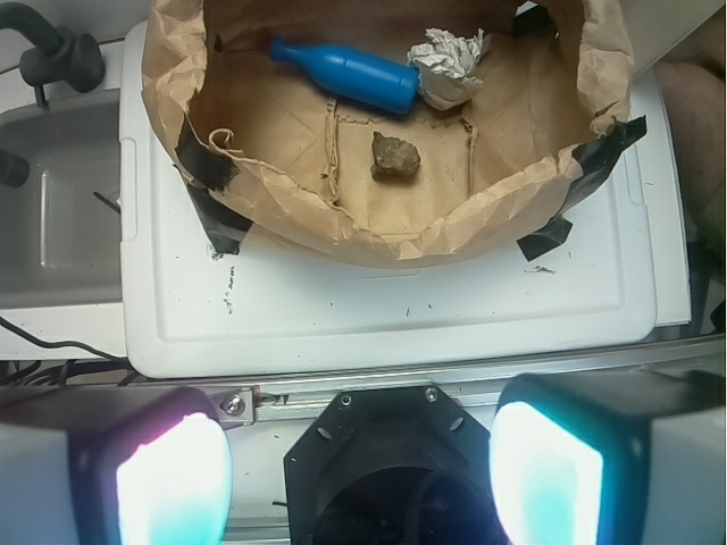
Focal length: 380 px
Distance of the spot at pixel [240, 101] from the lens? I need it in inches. 11.9 inches
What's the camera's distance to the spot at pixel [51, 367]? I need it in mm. 324 millimetres
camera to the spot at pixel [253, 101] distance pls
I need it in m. 0.303 metres
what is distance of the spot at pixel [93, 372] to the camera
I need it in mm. 322 millimetres
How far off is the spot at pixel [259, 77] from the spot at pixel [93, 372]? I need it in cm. 29.5 centimetres
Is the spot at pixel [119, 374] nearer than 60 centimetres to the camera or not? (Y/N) Y
